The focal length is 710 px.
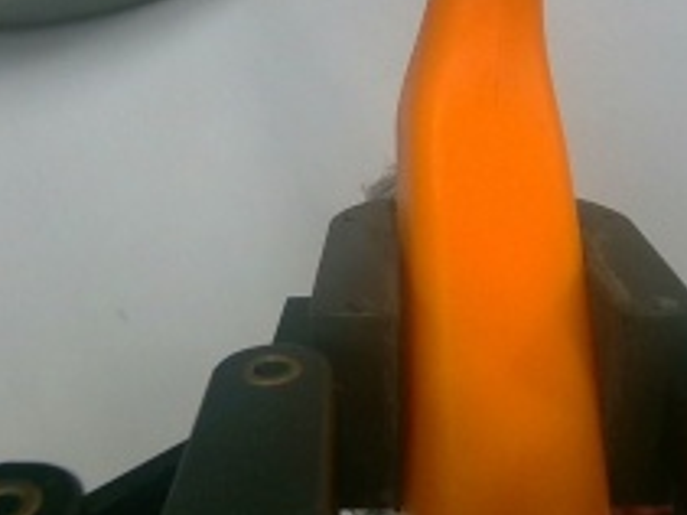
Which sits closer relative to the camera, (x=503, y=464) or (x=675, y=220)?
(x=503, y=464)

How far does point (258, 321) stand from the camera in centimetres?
20.6

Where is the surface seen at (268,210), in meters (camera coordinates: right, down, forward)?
(-0.022, -0.014, 0.221)

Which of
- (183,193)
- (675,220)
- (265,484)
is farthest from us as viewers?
(183,193)

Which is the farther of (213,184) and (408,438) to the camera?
(213,184)

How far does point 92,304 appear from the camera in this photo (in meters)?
0.21

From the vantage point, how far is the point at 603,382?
7.8cm

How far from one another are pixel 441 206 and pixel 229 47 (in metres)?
0.18

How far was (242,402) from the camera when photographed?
0.07 meters

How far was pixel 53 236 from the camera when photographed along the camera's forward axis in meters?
0.23

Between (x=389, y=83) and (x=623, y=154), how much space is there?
0.262ft

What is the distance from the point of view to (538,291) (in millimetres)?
83

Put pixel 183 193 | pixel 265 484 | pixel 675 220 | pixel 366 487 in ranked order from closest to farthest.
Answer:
1. pixel 265 484
2. pixel 366 487
3. pixel 675 220
4. pixel 183 193

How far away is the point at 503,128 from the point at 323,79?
162 mm

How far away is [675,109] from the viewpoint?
8.61 inches

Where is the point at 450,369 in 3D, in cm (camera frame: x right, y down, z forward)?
(1.3, 1.3, 8.1)

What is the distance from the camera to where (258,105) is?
239mm

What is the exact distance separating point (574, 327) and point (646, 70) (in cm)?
17.7

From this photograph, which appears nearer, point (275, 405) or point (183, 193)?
point (275, 405)

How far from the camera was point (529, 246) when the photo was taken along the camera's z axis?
85mm

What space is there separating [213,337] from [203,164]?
0.194 ft

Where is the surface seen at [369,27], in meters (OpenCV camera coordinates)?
(0.010, -0.080, 0.248)

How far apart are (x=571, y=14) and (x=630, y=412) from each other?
0.20 m
